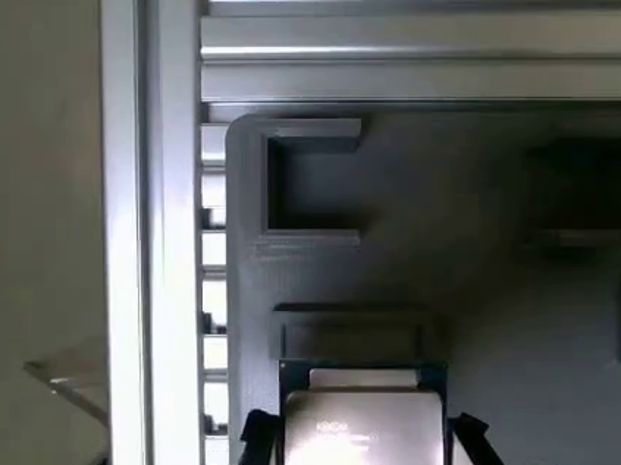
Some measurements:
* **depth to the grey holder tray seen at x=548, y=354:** 207 mm
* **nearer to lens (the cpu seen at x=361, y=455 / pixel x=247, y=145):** the cpu seen at x=361, y=455
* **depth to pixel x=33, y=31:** 1082 mm
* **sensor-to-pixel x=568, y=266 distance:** 206 mm
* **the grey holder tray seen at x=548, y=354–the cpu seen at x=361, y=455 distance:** 103 mm
